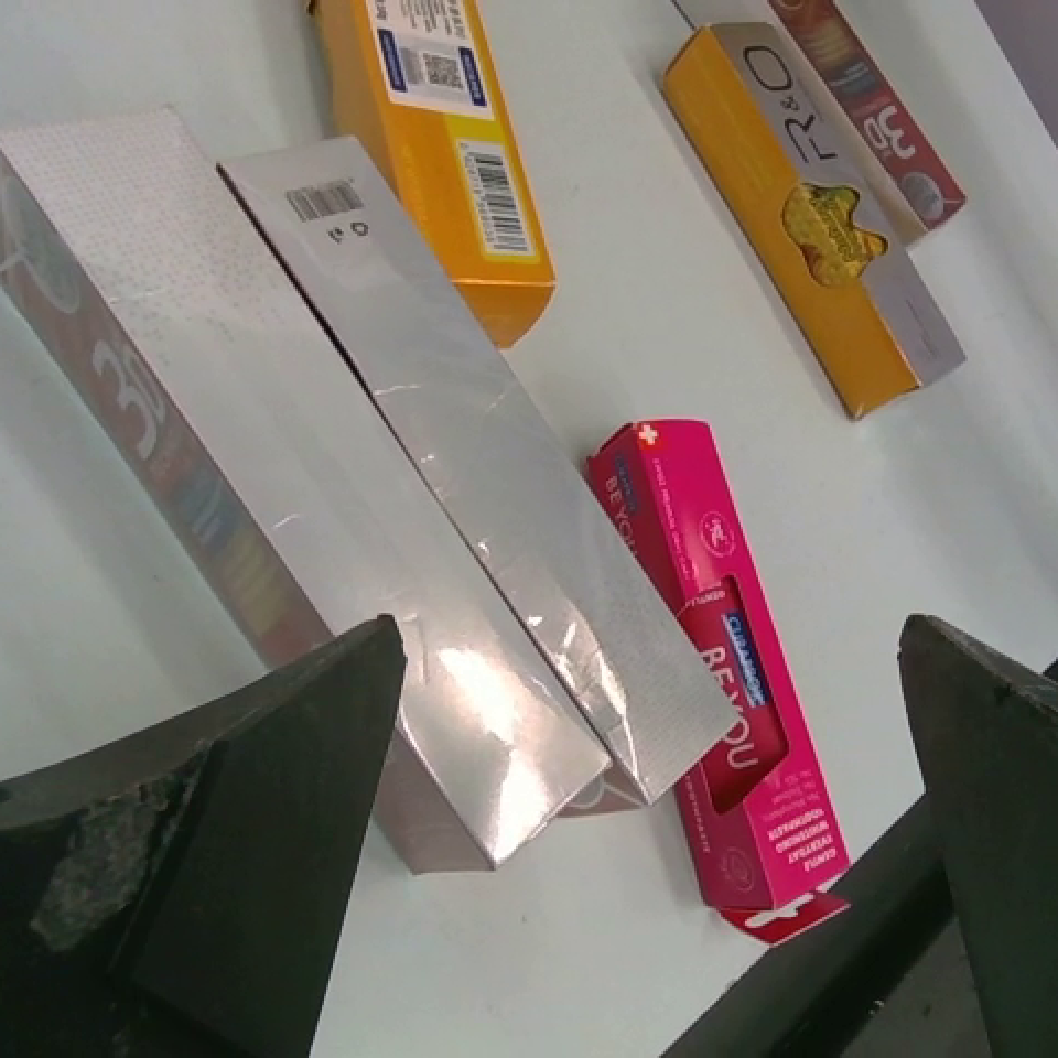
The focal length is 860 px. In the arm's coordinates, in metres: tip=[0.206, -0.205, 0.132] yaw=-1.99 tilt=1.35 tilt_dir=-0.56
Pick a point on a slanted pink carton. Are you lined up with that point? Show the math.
Slanted pink carton: at (754, 805)
Spot straight below the gripper: (496, 712)
Offset right in the image ≈ 0.097 m
Offset up in the image ≈ -0.012 m
Image right, in the arm's axes = (cos(yaw), sin(yaw)) = (cos(-1.99), sin(-1.99)) = (-0.407, -0.913)
Image up, in the arm's axes = (-sin(yaw), cos(yaw)) = (0.913, -0.407)
Move = offset right * image right + offset up * image up = 0.097 * (-0.407, -0.913) + (-0.012) * (0.913, -0.407) = (-0.050, -0.084) m
Goal = tip + move = (0.206, -0.205) + (-0.050, -0.084) = (0.156, -0.289) m
Distance to move = sqrt((-0.050)^2 + (-0.084)^2) = 0.098 m
Lined up (within 0.02 m)? 0.098 >= 0.02, so no
